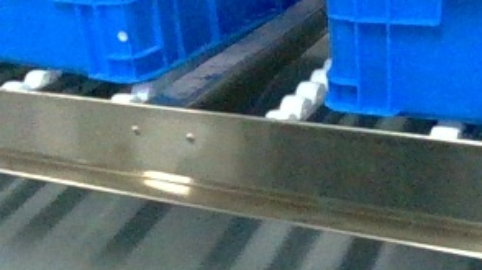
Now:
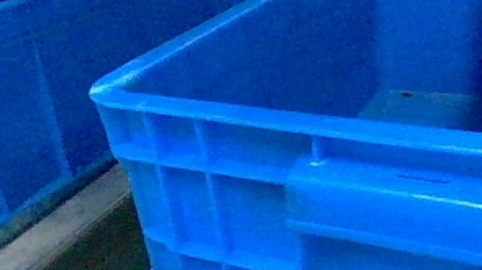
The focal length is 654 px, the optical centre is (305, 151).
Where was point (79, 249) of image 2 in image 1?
[247, 71]
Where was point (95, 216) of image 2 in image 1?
[255, 52]
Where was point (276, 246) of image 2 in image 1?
[423, 7]
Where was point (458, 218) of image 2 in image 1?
out of view
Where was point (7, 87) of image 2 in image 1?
out of view
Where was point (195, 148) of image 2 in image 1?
out of view
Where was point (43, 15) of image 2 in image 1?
out of view
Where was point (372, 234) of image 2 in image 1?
out of view
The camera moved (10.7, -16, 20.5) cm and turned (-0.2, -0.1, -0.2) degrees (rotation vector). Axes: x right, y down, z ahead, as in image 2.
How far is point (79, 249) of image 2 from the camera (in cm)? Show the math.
Same point in image 1: (247, 71)
Lens distortion: small
With the camera's turn undone = (247, 71) rotated by (0.2, 0.1, 0.2) degrees = (248, 68)
Disparity in y = 68 − 249 = -181 px
Pixels from centre = 68 − 151 = -83 px
Depth = (focal length × move down − pixels from centre × move ahead) / disparity = (654 × (-16) − (-83) × 20.5) / (-181) = (-10464 − (-1701.5)) / (-181) = -8762.5 / (-181) = 48.4 cm
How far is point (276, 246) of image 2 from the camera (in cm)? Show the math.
Same point in image 1: (423, 7)
Lens distortion: small
With the camera's turn undone = (423, 7) rotated by (0.2, 0.1, 0.2) degrees = (425, 5)
Disparity in y = 5 − 246 = -241 px
Pixels from centre = 5 − 151 = -146 px
Depth = (focal length × move down − pixels from centre × move ahead) / disparity = (654 × (-16) − (-146) × 20.5) / (-241) = (-10464 − (-2993)) / (-241) = -7471 / (-241) = 31.0 cm
